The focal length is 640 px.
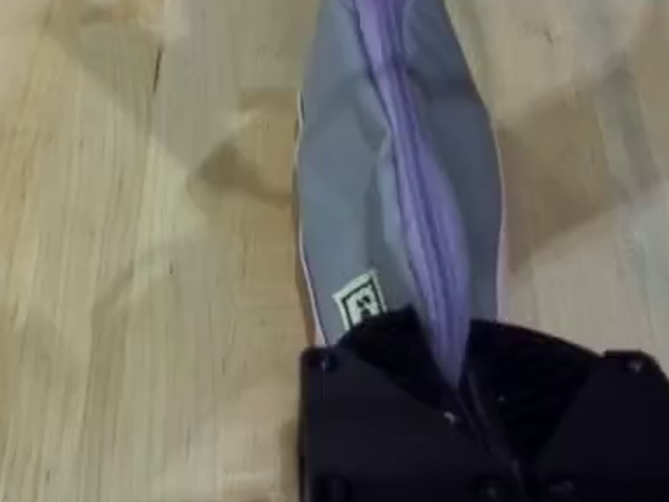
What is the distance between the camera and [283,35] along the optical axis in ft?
1.153

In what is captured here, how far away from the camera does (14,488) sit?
0.250 m

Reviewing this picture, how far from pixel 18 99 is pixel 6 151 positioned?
33 millimetres

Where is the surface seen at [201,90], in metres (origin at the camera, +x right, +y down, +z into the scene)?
(-0.070, -0.084, 0.335)

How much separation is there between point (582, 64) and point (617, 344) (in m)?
0.154

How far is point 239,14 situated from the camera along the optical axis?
0.357 meters

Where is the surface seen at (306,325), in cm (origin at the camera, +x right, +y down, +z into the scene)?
(-1.3, 3.3, 28.4)

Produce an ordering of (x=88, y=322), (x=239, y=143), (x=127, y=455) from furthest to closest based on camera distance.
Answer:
(x=239, y=143) > (x=88, y=322) > (x=127, y=455)

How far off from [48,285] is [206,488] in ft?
0.389

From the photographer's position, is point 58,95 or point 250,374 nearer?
point 250,374

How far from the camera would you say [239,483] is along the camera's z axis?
0.255 m

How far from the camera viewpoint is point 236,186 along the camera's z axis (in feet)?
1.023

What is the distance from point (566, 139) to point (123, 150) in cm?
22.2

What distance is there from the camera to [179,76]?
0.338 metres

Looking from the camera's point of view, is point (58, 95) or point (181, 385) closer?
point (181, 385)

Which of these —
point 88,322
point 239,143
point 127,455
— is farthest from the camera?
point 239,143

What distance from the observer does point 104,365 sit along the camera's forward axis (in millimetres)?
273

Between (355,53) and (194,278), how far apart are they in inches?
5.06

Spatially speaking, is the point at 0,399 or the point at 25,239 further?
the point at 25,239

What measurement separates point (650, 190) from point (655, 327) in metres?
0.070

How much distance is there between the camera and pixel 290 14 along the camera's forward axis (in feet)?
1.173

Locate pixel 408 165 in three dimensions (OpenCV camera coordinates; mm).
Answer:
(23, -27, 206)

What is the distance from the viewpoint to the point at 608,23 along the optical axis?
14.30 inches
